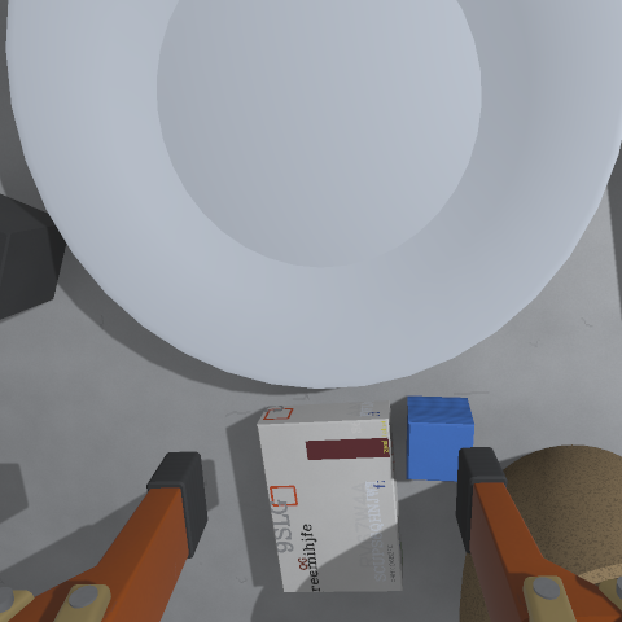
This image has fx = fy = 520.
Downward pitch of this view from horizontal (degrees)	71
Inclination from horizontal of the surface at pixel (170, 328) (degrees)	24
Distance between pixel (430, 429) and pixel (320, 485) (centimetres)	6
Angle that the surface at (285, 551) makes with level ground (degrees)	1
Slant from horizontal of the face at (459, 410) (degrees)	90
